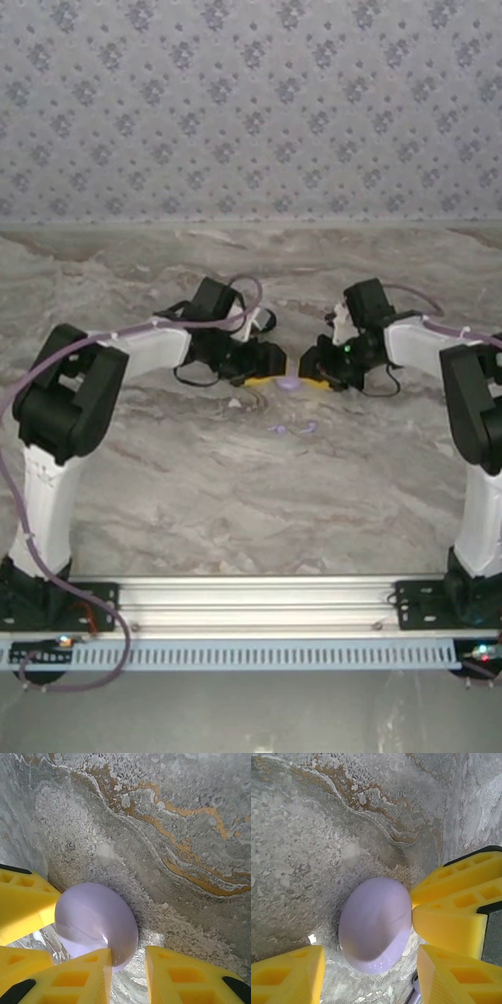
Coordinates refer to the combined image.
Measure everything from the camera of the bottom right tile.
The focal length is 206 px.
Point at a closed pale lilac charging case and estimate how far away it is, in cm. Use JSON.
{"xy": [375, 922], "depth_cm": 9.4}
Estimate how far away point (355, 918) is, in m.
0.09
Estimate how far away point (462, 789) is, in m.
0.19
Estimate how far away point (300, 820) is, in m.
0.08
